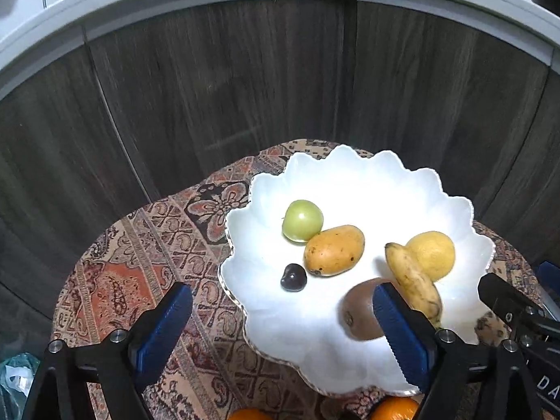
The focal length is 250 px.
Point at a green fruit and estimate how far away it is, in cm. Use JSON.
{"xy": [302, 221], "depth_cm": 26.3}
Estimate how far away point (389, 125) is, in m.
0.430
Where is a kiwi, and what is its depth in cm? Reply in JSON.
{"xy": [361, 317], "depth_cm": 19.0}
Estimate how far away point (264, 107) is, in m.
0.424
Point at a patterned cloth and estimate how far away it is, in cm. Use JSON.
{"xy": [131, 266], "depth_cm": 27.7}
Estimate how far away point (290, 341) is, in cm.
19.4
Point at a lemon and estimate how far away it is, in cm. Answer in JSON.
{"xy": [431, 254], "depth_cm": 21.6}
